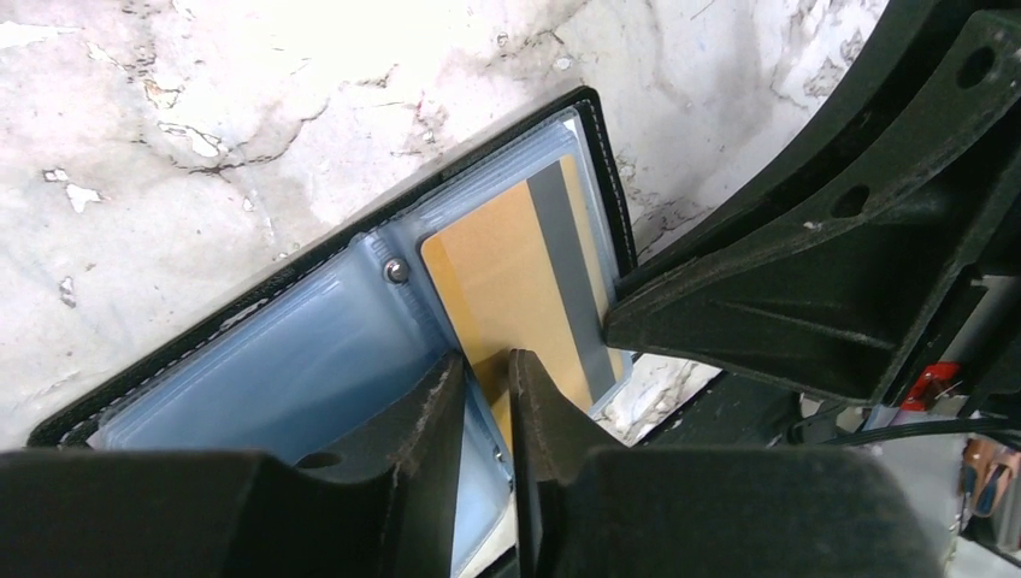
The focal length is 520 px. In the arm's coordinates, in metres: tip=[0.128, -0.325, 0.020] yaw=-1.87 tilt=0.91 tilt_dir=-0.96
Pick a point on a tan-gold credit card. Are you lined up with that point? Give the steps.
Tan-gold credit card: pixel (512, 259)
Spot straight below the gripper: (487, 359)
Error right in the image ≈ 0.008 m
Error up in the image ≈ 0.028 m
Image right, in the arm's axes = (cos(yaw), sin(yaw)) = (cos(-1.87), sin(-1.87)) = (-0.295, -0.956)
Image up, in the arm's axes = (-sin(yaw), cos(yaw)) = (0.956, -0.295)
Move = error right * image right + error up * image up = 0.008 * (-0.295, -0.956) + 0.028 * (0.956, -0.295) = (0.024, -0.016) m
New position = tip + move = (0.128, -0.325) + (0.024, -0.016) = (0.152, -0.341) m
Length of the move = sqrt(0.024^2 + (-0.016)^2) = 0.029 m
Lined up (within 0.02 m)? 0.029 >= 0.02, so no
